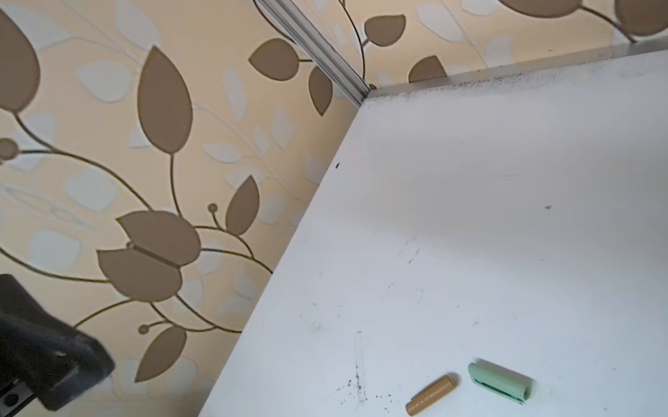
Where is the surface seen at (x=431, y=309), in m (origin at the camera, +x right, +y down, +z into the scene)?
(0.114, 0.109, 0.409)

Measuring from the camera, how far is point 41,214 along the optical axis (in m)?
0.602

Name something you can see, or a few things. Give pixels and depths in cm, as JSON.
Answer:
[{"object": "green cap", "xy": [500, 381], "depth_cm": 30.5}]

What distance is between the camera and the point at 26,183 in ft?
1.942

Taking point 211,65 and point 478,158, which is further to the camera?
point 211,65

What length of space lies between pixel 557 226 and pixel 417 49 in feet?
1.285

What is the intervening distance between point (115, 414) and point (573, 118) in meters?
0.831

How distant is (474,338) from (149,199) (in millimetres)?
567

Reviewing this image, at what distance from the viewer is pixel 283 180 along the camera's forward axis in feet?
2.598

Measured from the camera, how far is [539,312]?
31.9cm

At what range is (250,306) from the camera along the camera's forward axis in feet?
2.579

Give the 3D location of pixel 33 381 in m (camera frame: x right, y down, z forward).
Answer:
(-0.144, 0.080, 0.192)

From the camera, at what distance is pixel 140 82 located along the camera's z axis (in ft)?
2.136

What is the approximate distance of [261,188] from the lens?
0.769 meters

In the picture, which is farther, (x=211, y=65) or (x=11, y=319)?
(x=211, y=65)

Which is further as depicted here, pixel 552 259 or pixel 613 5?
pixel 613 5

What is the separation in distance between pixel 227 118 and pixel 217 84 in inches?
2.11

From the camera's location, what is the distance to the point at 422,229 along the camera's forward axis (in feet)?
1.584
